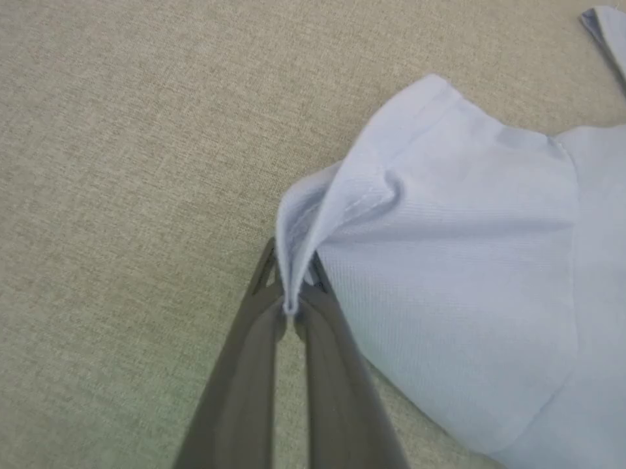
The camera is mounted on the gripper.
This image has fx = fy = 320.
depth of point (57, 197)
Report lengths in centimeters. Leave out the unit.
11.8
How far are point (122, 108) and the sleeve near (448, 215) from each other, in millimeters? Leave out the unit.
146
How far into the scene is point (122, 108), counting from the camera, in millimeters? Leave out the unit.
133
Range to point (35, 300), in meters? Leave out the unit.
0.109
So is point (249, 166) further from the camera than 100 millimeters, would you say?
Yes
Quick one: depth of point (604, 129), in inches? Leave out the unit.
6.9
